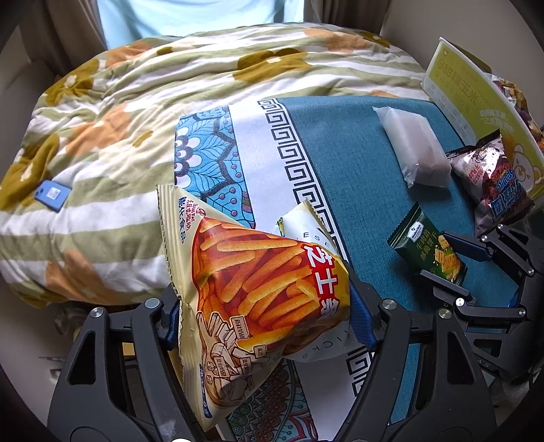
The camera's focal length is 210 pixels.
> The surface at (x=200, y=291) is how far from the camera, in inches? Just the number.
3.1
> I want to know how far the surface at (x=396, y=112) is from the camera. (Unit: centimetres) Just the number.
19.4
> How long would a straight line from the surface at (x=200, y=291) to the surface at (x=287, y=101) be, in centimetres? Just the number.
23.5
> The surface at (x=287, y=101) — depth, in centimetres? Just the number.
23.7
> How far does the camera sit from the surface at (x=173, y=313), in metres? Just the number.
0.073
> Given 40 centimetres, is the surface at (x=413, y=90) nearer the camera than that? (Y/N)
N.
